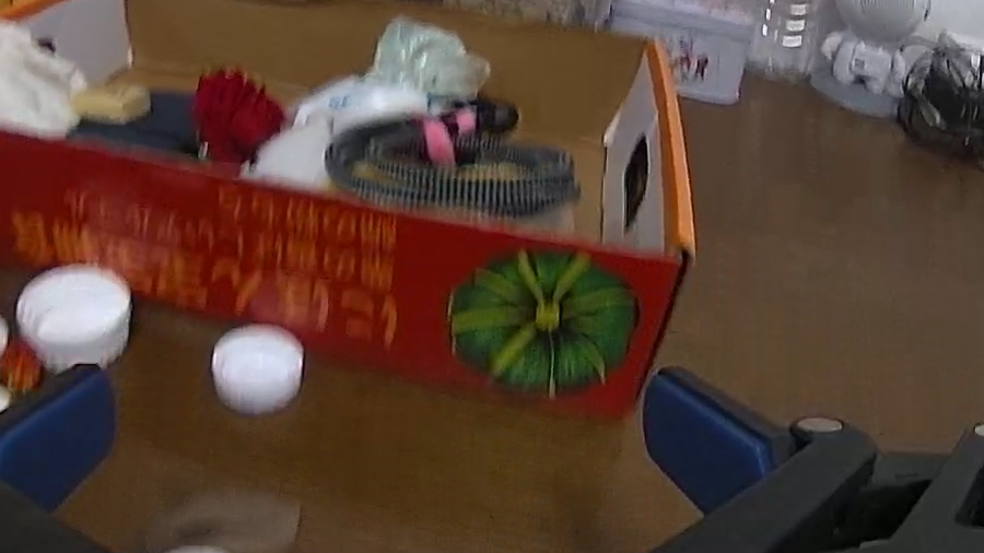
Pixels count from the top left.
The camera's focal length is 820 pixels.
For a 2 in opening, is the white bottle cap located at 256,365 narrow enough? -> Yes
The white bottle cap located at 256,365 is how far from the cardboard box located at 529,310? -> Roughly 3.6 in
